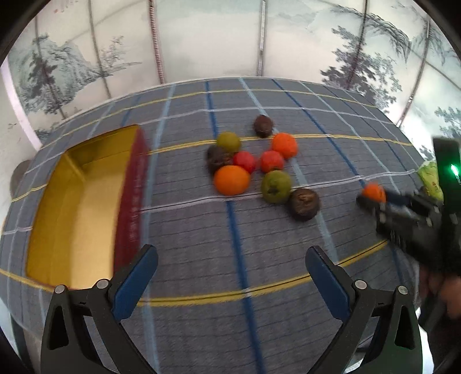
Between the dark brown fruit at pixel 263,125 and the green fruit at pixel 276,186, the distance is 12.8 cm.
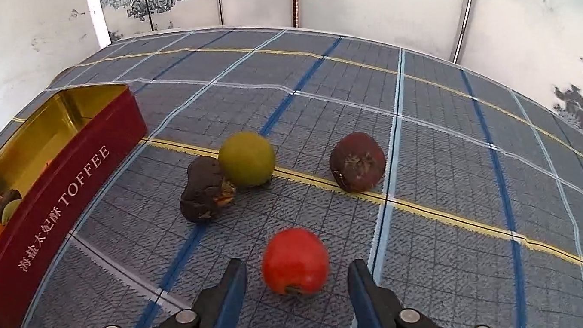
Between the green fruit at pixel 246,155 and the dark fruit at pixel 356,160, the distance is 6.6 cm.
